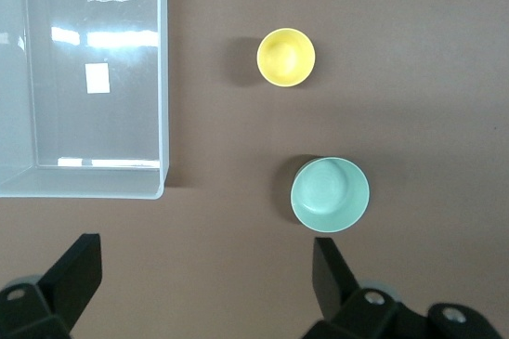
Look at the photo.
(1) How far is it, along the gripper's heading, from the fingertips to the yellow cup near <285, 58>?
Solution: 402 mm
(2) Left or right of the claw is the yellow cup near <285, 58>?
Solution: right
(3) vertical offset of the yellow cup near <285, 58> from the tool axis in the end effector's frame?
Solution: 124 mm up
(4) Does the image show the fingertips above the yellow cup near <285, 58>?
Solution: no
